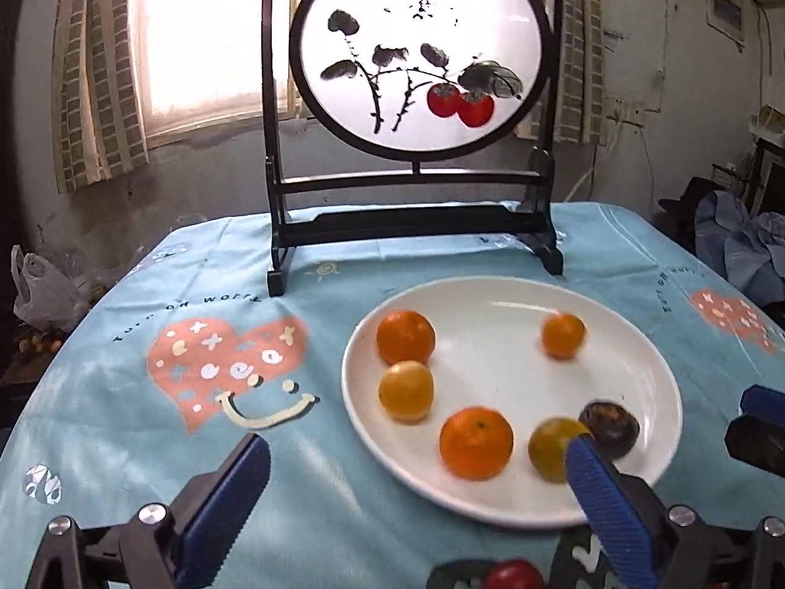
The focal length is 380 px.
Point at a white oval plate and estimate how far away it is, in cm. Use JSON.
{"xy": [489, 359], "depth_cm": 31.2}
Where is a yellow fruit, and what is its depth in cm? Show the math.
Location: (407, 381)
Edges: (406, 361), (406, 422)
Size in pixels = 422 - 361 = 61 px
Actual size ≈ 4.1 cm
Distance = focal length × actual size / size in pixels = 380 × 4.1 / 61 = 25.5 cm
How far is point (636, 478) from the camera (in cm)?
8.2
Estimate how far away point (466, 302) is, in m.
0.357
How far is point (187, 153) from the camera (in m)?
0.862
